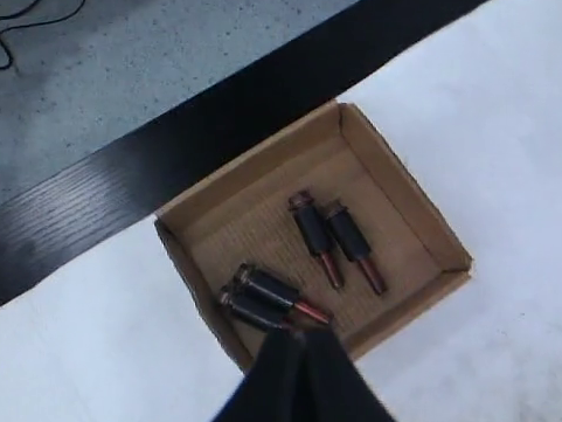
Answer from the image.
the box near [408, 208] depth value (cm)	40.6
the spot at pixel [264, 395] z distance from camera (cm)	8.6
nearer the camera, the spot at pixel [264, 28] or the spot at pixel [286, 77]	spot at pixel [286, 77]
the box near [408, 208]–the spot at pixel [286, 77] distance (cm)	14.2
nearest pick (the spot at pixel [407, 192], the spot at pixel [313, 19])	spot at pixel [407, 192]
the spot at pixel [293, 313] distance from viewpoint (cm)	39.7
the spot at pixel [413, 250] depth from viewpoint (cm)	41.4
